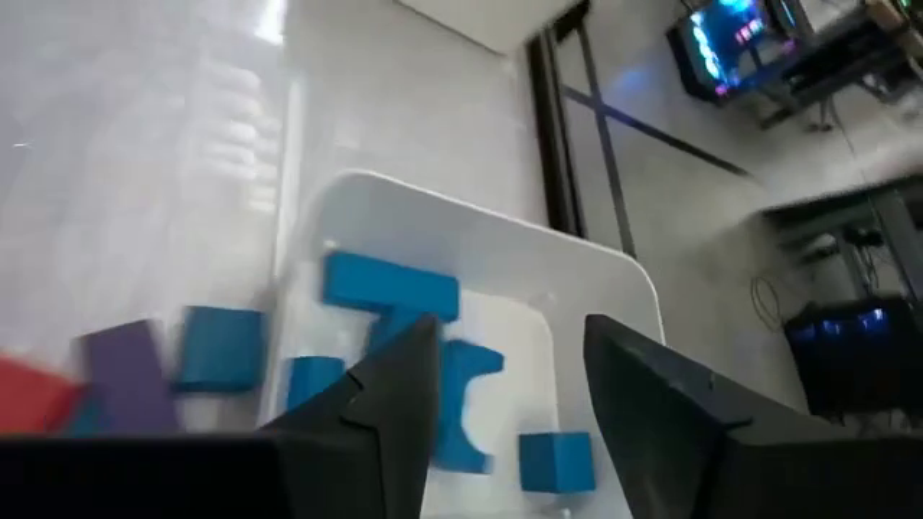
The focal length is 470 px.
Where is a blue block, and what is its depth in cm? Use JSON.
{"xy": [372, 286], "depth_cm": 24.8}
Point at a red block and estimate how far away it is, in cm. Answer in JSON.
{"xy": [39, 394], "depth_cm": 14.5}
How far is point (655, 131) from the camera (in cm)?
222.1
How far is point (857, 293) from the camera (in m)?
2.16
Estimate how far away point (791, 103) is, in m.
2.46
